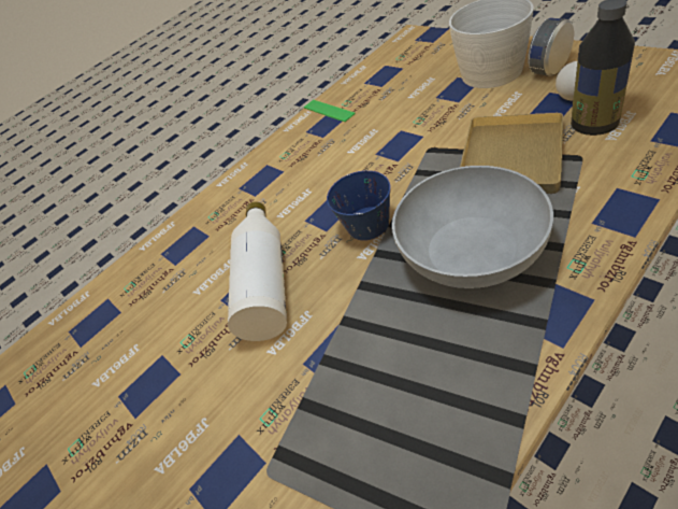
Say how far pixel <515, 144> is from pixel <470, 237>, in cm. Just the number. 19.4
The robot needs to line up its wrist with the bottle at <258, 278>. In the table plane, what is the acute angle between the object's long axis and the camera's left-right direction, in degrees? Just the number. 82
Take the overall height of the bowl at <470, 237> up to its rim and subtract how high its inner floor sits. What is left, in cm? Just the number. 5.6
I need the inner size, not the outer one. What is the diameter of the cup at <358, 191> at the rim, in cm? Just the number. 8.4
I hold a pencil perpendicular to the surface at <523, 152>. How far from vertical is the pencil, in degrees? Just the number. 0
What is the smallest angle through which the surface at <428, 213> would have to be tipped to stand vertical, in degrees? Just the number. 42
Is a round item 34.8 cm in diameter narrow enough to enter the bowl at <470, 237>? No
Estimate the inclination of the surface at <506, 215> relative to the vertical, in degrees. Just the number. 52
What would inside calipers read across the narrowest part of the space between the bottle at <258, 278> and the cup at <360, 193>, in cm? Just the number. 8.2
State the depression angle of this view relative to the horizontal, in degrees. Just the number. 46
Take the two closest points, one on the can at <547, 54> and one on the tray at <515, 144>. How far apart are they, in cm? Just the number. 10.7
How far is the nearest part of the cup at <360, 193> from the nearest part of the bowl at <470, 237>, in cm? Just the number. 1.8
